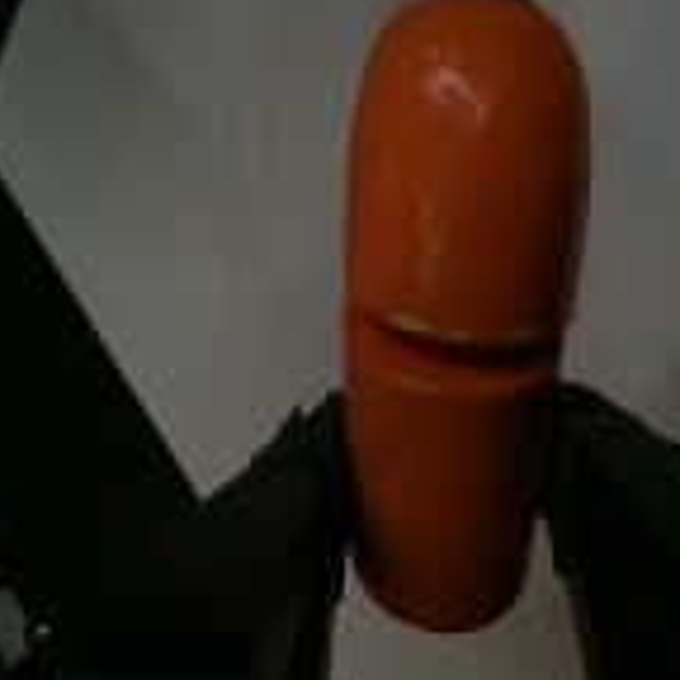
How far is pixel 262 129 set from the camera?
0.860ft

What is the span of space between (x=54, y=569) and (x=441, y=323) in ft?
0.943

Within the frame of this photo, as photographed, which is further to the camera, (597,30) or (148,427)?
(148,427)

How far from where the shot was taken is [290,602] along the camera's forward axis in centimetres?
8.8

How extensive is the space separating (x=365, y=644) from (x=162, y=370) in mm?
111

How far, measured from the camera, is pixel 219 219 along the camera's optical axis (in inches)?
10.78

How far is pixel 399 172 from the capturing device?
91 mm

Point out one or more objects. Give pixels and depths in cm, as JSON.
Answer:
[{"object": "carrot", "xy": [469, 224], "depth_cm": 8.7}]

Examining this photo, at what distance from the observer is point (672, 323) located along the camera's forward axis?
19.7 centimetres

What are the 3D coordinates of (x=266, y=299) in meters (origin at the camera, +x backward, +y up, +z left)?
(-0.266, 0.011, 0.025)

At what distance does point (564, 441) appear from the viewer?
0.115 m

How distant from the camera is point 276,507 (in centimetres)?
9.9

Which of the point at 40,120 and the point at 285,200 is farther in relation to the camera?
the point at 40,120

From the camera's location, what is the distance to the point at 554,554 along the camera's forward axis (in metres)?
0.126

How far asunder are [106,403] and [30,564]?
0.076 m

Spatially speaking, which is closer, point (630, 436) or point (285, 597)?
point (285, 597)

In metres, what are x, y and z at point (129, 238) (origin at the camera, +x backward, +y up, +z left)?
(-0.297, 0.030, 0.081)
